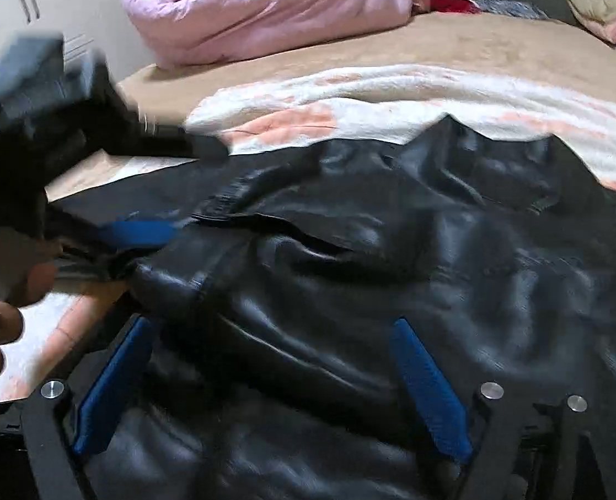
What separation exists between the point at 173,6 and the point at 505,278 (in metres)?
0.944

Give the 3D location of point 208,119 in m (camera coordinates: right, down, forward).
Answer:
(-0.136, -0.181, 0.430)

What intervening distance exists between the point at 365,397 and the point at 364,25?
987mm

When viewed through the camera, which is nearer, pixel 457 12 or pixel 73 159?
pixel 73 159

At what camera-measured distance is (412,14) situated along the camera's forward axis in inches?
41.82

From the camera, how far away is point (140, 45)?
6.398 ft

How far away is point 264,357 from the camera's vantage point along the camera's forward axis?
159 millimetres

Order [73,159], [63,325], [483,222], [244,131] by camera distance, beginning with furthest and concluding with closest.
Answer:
[244,131], [63,325], [483,222], [73,159]

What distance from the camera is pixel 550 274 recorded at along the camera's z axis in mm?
161

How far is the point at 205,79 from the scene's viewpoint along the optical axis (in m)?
0.728

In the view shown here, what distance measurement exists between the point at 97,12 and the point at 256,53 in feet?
5.872

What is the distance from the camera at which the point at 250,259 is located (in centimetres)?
19.6

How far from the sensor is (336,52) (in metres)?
0.703

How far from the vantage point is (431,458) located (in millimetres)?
127

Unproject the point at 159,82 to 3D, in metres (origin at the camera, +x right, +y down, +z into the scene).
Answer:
(-0.431, -0.494, 0.840)

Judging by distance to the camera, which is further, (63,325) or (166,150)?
(63,325)

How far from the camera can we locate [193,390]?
0.557 ft

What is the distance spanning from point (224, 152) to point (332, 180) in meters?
0.151

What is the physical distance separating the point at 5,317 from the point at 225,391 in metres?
0.120

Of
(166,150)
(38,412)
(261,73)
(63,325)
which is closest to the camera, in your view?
(38,412)

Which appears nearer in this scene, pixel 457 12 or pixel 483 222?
pixel 483 222

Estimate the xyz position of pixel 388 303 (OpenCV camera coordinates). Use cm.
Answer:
(4.2, 2.8, 17.3)

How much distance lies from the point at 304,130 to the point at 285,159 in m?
0.103
